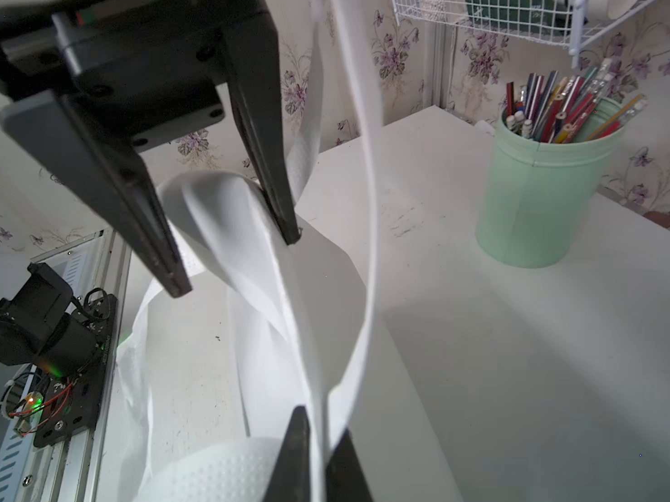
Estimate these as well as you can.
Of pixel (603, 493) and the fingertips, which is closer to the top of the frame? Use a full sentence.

The fingertips are nearer the top of the frame than pixel (603, 493).

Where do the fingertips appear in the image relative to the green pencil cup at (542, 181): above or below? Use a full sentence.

In the image, the fingertips are below the green pencil cup at (542, 181).

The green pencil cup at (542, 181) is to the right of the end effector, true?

Yes.

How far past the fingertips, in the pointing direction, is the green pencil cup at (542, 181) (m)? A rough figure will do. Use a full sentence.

In the gripper's forward direction, the gap from the tips to the green pencil cup at (542, 181) measures 0.23 m.

